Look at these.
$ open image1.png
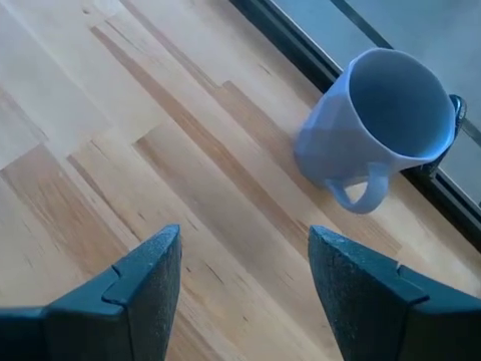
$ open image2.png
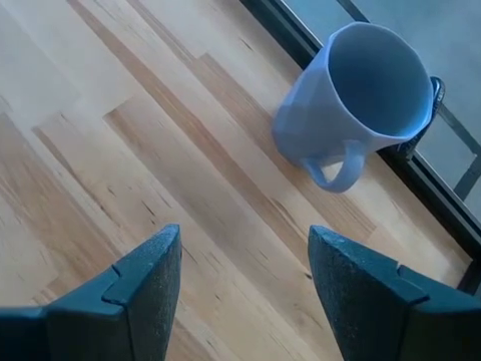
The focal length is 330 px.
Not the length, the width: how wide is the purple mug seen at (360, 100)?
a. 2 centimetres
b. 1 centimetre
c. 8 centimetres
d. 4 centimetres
c
